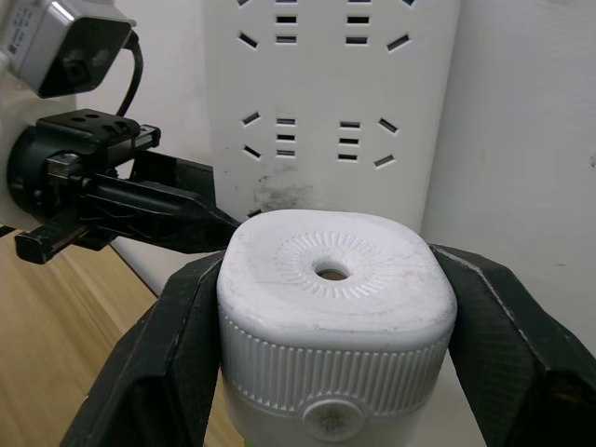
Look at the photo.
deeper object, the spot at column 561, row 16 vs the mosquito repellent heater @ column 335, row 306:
spot at column 561, row 16
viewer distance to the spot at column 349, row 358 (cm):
7
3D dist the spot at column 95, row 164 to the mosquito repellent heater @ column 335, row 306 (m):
0.13
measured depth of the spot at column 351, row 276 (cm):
9
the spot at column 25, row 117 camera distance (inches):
6
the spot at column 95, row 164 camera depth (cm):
16
